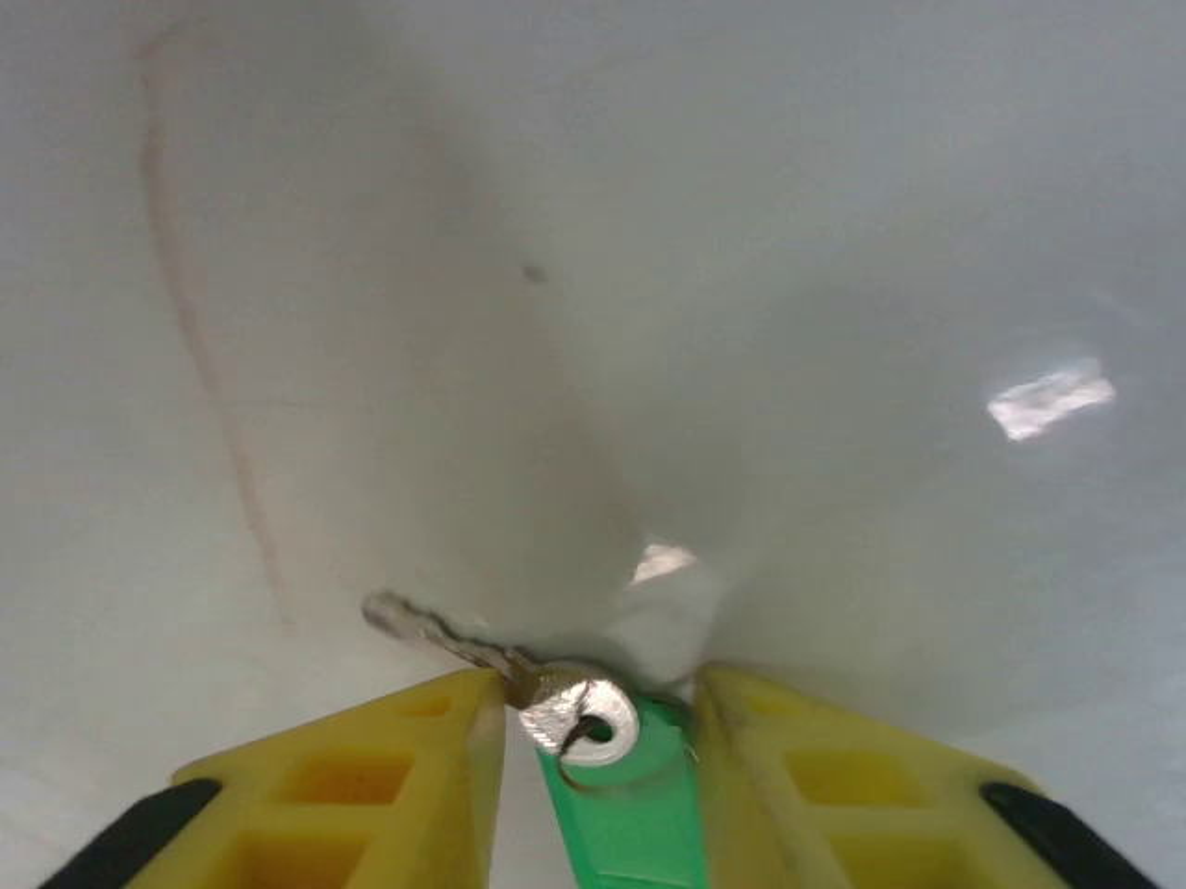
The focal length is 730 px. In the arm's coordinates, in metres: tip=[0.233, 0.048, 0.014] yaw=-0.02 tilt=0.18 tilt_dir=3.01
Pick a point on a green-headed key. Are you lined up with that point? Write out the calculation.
Green-headed key: pixel (612, 815)
Spot straight below the gripper: (599, 704)
Offset right in the picture ≈ 0.002 m
Offset up in the picture ≈ -0.018 m
Picture right, in the arm's axes = (cos(yaw), sin(yaw)) = (cos(-0.02), sin(-0.02)) = (1.000, -0.020)
Picture up, in the arm's axes = (-sin(yaw), cos(yaw)) = (0.020, 1.000)
Move = offset right × picture right + offset up × picture up = 0.002 × (1.000, -0.020) + (-0.018) × (0.020, 1.000) = (0.002, -0.018) m
Target = tip + move = (0.233, 0.048) + (0.002, -0.018) = (0.235, 0.030) m
Length of the move = √(0.002² + (-0.018)²) = 0.018 m
Lined up (within 0.02 m)? 0.018 < 0.02, so yes
